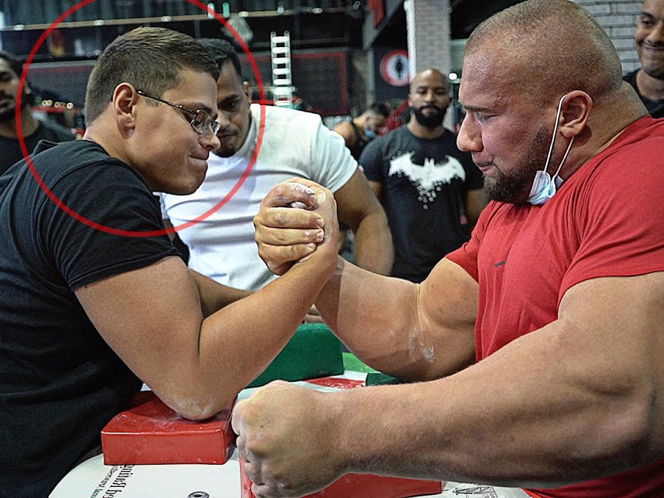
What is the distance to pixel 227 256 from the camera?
8.74 feet

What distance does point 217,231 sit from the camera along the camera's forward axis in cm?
265

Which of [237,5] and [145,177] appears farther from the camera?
[237,5]

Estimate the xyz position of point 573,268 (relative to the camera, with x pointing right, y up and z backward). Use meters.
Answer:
(0.33, -0.03, -1.03)

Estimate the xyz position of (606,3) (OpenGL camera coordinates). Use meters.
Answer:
(1.74, 1.55, -4.79)

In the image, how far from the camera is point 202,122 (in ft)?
5.43

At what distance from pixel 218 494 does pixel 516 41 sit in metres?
0.91

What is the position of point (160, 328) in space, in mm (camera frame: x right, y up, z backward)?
(-303, -142, -1369)

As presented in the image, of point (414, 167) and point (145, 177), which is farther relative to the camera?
point (414, 167)

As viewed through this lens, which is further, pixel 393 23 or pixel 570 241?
pixel 393 23

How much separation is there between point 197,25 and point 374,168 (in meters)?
9.97

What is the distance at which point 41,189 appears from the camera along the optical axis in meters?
1.41

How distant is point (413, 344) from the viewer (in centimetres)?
176

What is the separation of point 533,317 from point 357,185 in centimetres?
165

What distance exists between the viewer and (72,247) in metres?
1.36

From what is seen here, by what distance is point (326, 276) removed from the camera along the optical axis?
161 cm

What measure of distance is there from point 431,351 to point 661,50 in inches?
75.5

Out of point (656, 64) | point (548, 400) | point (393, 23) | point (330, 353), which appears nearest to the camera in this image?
point (548, 400)

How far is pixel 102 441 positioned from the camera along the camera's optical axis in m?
1.43

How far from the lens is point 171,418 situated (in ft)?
4.82

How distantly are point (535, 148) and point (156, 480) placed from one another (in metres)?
0.88

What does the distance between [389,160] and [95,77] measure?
2845 millimetres

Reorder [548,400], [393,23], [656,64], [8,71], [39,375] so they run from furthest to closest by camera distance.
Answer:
[393,23] → [8,71] → [656,64] → [39,375] → [548,400]
